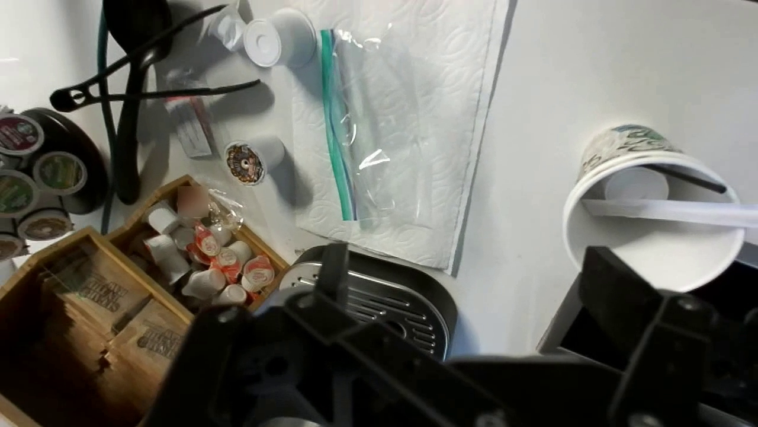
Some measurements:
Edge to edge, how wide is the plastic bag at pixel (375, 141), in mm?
It's about 87mm across.
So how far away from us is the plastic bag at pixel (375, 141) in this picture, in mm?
The depth is 409mm.
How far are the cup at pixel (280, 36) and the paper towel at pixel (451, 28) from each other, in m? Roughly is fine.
Just about 0.14m.
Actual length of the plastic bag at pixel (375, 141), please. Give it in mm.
About 168mm, I think.
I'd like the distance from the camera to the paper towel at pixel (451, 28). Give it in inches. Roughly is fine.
Looks like 14in.
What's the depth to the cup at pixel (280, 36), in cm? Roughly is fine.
Roughly 35cm.
